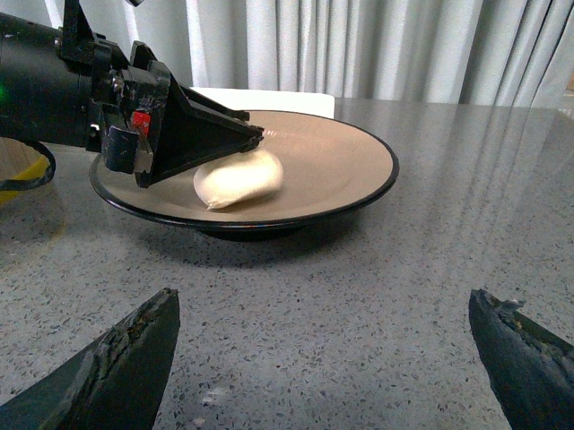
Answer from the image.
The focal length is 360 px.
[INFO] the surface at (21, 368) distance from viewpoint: 163 mm
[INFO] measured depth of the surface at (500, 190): 336 mm
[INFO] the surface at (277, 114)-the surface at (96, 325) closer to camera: the surface at (96, 325)
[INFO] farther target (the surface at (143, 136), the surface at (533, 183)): the surface at (533, 183)
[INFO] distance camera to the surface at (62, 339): 177 mm
